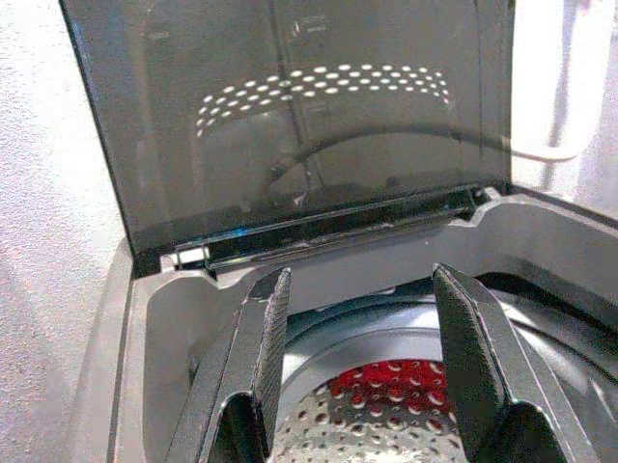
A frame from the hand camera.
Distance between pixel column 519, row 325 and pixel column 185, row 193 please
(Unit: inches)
16.2 in
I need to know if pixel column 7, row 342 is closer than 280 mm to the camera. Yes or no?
No
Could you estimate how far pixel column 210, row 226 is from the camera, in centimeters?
38.1 cm
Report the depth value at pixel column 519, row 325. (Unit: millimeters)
469 mm
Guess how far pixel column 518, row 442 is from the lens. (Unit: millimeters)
67 mm
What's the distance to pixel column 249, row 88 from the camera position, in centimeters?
35.7 cm
